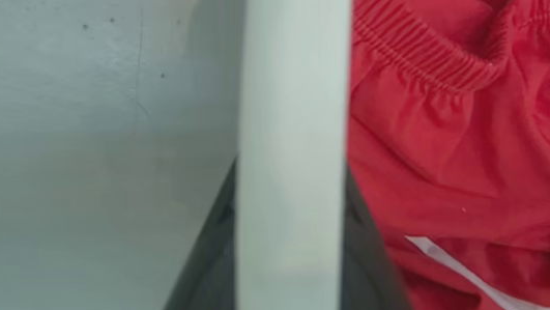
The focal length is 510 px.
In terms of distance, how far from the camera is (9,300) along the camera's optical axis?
0.21 m

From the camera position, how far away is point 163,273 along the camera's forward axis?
0.22m

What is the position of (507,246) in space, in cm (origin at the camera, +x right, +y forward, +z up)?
(9.9, 21.2, -3.9)

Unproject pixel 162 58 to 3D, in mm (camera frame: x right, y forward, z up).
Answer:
(-45, 204, 39)

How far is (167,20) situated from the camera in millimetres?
201

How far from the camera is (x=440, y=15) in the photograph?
0.16 metres

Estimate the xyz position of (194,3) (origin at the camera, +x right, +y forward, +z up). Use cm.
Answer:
(-3.2, 20.2, 6.1)

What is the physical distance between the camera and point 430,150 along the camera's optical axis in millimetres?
171

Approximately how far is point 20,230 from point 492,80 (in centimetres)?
18.9

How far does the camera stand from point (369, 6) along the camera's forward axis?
0.488 ft

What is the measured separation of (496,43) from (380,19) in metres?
0.04

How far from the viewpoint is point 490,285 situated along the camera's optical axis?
0.21 m

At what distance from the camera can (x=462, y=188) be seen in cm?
18.5

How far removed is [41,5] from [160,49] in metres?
0.05

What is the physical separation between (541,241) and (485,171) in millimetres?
53

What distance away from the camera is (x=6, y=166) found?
0.20 metres
